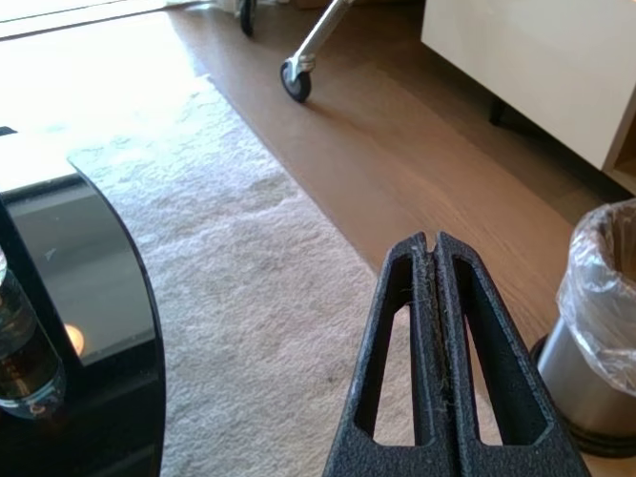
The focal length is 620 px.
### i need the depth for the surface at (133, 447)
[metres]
0.34

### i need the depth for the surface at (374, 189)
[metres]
1.28

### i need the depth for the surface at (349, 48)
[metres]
1.71

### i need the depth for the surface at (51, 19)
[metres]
1.82

